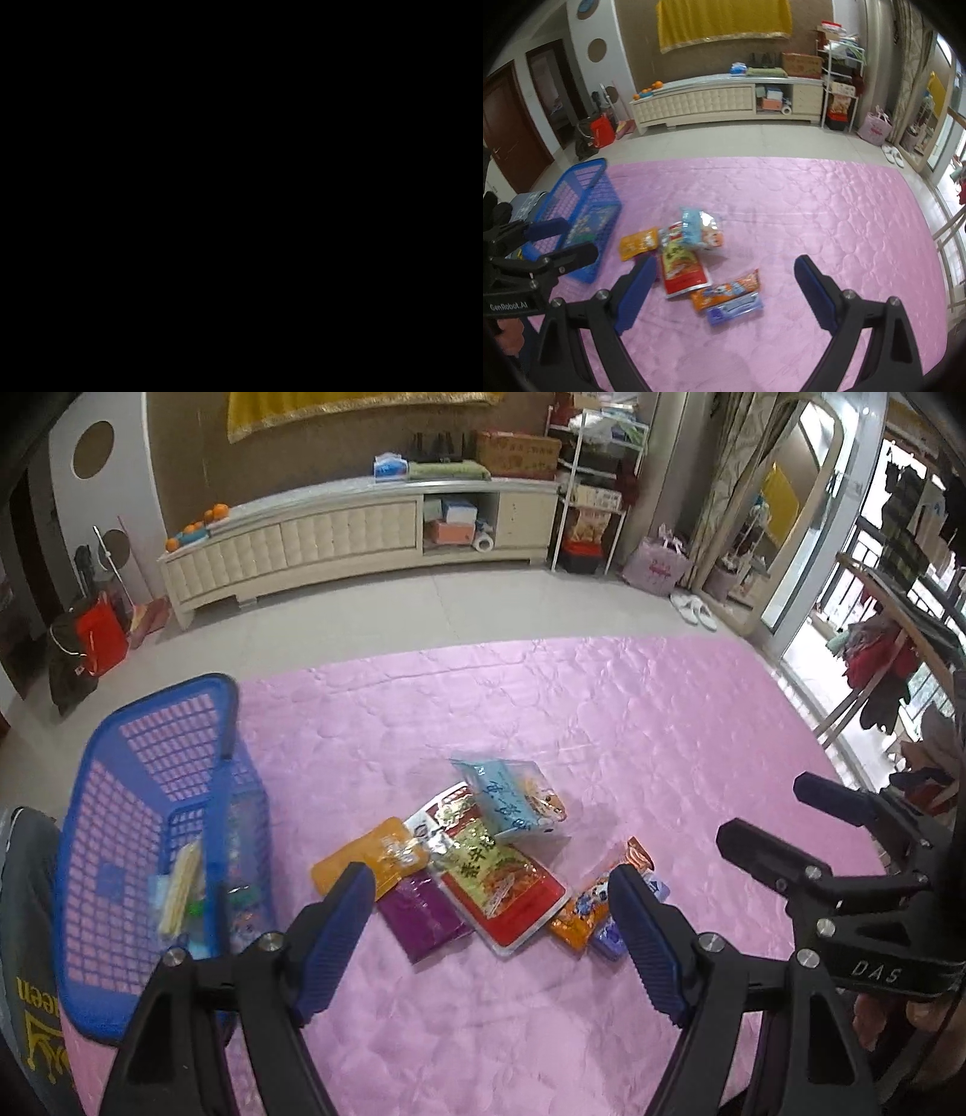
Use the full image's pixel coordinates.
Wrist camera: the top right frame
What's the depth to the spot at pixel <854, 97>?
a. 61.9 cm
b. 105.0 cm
b
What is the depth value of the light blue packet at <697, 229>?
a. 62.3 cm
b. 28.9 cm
b
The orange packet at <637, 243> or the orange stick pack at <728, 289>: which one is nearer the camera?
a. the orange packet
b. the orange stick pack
b
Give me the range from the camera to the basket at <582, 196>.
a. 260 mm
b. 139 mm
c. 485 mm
a
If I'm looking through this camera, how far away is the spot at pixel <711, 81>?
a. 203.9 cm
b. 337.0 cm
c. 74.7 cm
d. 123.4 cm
d
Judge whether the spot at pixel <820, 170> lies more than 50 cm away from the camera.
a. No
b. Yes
a
